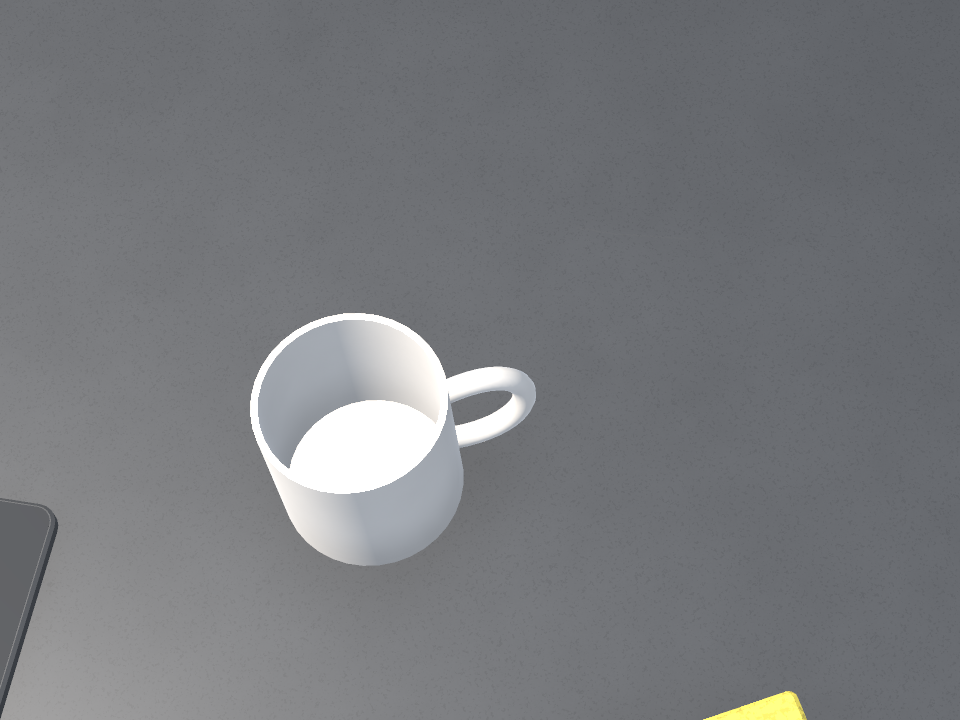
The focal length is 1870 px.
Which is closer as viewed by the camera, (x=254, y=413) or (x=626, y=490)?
(x=254, y=413)

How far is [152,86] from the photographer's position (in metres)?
0.933

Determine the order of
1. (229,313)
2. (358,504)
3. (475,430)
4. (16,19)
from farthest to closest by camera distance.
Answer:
1. (16,19)
2. (229,313)
3. (475,430)
4. (358,504)

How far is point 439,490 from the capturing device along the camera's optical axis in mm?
781

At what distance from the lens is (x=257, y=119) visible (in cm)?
92.0

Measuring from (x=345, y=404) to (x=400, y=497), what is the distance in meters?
0.097

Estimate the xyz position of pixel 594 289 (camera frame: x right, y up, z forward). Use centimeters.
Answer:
(5.3, 3.3, 86.5)

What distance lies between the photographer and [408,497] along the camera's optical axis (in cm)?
76.0

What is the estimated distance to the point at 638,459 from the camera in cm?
82.6

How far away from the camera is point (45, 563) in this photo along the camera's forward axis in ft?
2.684

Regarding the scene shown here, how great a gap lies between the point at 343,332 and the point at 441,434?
0.067 metres

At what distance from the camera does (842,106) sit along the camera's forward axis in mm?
900

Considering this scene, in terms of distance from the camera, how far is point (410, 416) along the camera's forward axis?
838 mm

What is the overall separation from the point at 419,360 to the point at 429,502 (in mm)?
59

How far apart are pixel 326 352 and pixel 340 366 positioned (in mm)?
17

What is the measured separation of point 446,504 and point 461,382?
0.063m

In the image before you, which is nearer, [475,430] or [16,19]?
[475,430]

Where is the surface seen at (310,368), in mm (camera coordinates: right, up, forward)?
(-72, -4, 799)

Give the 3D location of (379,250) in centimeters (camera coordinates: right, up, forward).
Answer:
(-4.7, 5.2, 88.2)

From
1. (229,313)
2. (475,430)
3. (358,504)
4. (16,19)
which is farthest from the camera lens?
(16,19)

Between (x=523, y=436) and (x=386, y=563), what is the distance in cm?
8.4

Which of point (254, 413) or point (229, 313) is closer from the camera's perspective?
point (254, 413)

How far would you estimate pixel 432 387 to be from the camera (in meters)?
0.794
